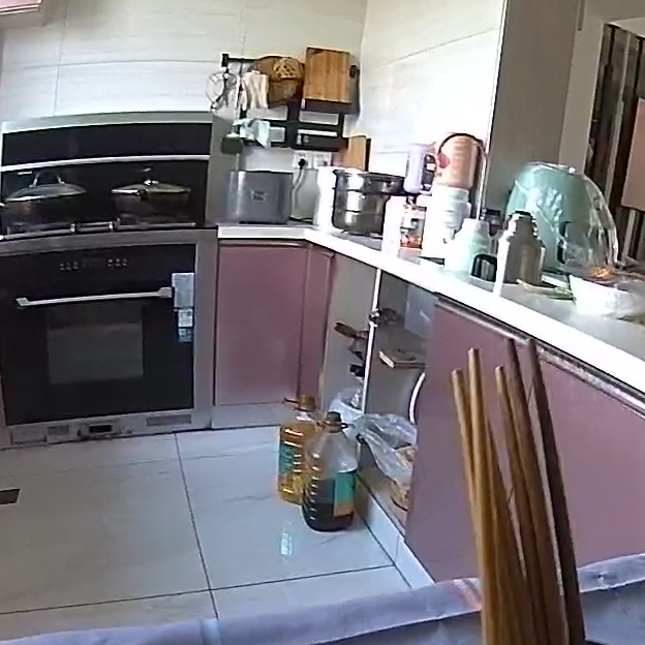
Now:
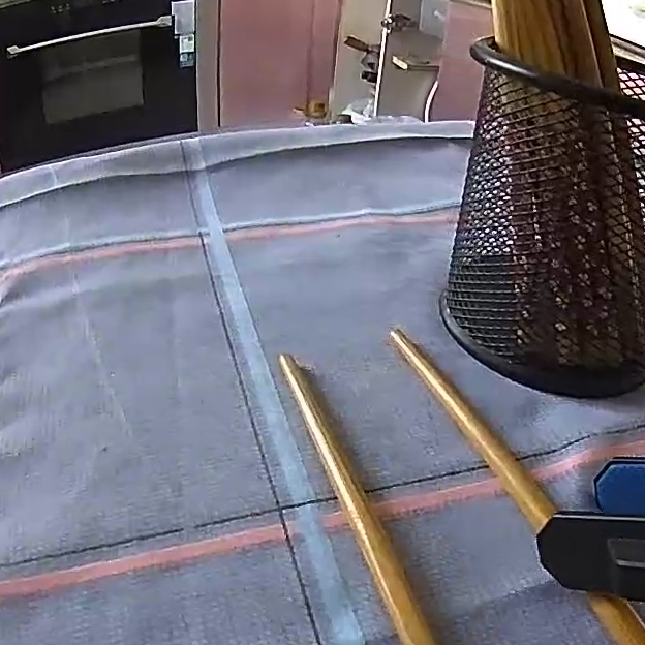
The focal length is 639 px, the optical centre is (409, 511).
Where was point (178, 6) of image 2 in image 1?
[178, 278]
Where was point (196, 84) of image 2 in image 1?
[194, 363]
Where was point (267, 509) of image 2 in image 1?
out of view
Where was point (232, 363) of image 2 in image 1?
out of view
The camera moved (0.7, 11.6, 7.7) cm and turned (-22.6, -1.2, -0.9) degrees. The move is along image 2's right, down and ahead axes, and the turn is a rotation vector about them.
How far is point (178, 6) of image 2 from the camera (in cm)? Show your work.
Match in image 1: (178, 278)
Lens distortion: too large to triangulate
Depth by eye ≈ 152.3 cm
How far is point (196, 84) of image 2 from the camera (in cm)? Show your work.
Match in image 1: (194, 363)
Lens distortion: too large to triangulate
Depth by eye ≈ 179.6 cm
